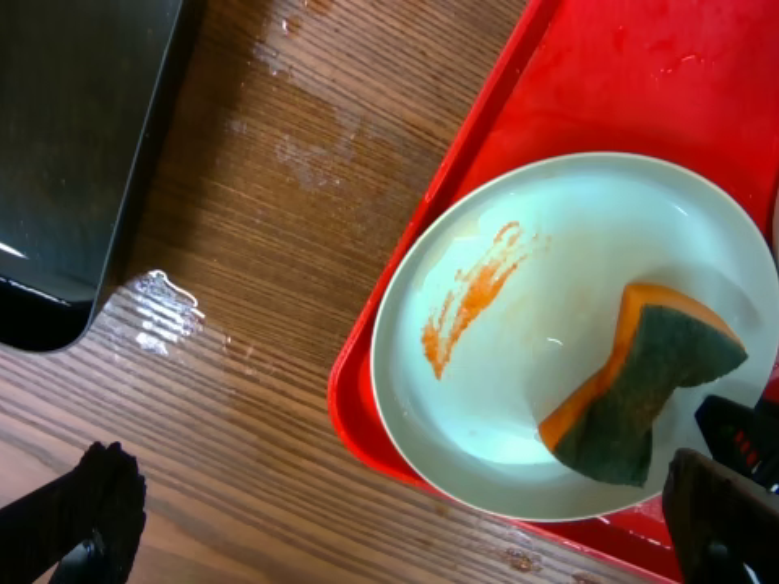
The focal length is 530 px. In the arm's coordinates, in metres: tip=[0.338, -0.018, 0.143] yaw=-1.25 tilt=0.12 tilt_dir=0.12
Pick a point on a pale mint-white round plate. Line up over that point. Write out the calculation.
Pale mint-white round plate: pixel (594, 221)
Where the gripper would land: (393, 266)
Offset right in the image ≈ 0.089 m
Offset up in the image ≈ 0.018 m
Image right, in the arm's axes = (cos(yaw), sin(yaw)) = (cos(-1.25), sin(-1.25)) = (0.315, -0.949)
Image up, in the arm's axes = (-sin(yaw), cos(yaw)) = (0.949, 0.315)
Move = offset right * image right + offset up * image up = 0.089 * (0.315, -0.949) + 0.018 * (0.949, 0.315) = (0.045, -0.079) m
New position = tip + move = (0.338, -0.018) + (0.045, -0.079) = (0.383, -0.097) m
Distance to move = sqrt(0.045^2 + (-0.079)^2) = 0.091 m
Lined up already (within 0.02 m)? 0.091 >= 0.02, so no
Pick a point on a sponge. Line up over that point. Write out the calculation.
Sponge: pixel (679, 349)
Where the gripper would land: (393, 266)
Offset right in the image ≈ 0.120 m
Offset up in the image ≈ -0.030 m
Image right, in the arm's axes = (cos(yaw), sin(yaw)) = (cos(-1.25), sin(-1.25)) = (0.315, -0.949)
Image up, in the arm's axes = (-sin(yaw), cos(yaw)) = (0.949, 0.315)
Move = offset right * image right + offset up * image up = 0.120 * (0.315, -0.949) + (-0.030) * (0.949, 0.315) = (0.009, -0.123) m
New position = tip + move = (0.338, -0.018) + (0.009, -0.123) = (0.347, -0.141) m
Distance to move = sqrt(0.009^2 + (-0.123)^2) = 0.123 m
Lined up already (within 0.02 m)? 0.123 >= 0.02, so no
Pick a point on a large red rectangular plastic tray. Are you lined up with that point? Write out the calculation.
Large red rectangular plastic tray: pixel (685, 81)
Where the gripper would land: (393, 266)
Offset right in the image ≈ 0.119 m
Offset up in the image ≈ 0.076 m
Image right, in the arm's axes = (cos(yaw), sin(yaw)) = (cos(-1.25), sin(-1.25)) = (0.315, -0.949)
Image up, in the arm's axes = (-sin(yaw), cos(yaw)) = (0.949, 0.315)
Move = offset right * image right + offset up * image up = 0.119 * (0.315, -0.949) + 0.076 * (0.949, 0.315) = (0.110, -0.089) m
New position = tip + move = (0.338, -0.018) + (0.110, -0.089) = (0.448, -0.107) m
Distance to move = sqrt(0.110^2 + (-0.089)^2) = 0.141 m
Lined up (within 0.02 m)? 0.141 >= 0.02, so no
